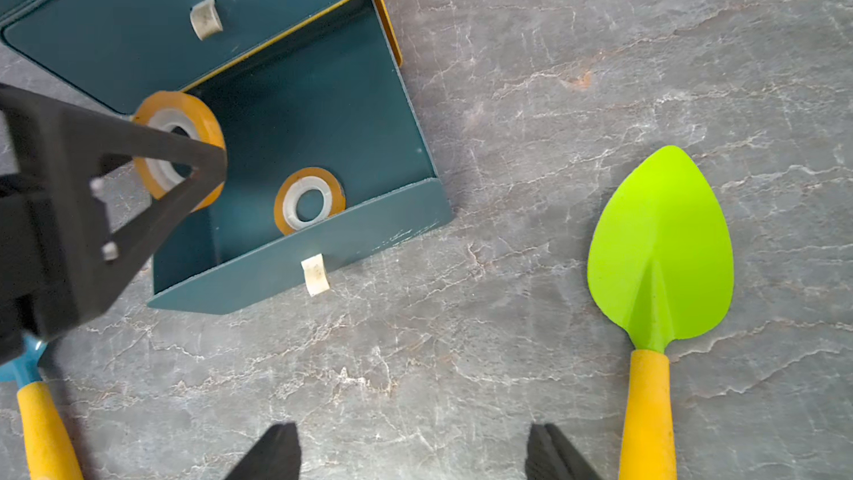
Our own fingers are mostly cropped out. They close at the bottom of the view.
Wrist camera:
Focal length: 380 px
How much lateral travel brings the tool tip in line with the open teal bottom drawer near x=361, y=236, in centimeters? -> left: 3.0
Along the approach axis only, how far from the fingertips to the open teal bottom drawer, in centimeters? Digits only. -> 14.7
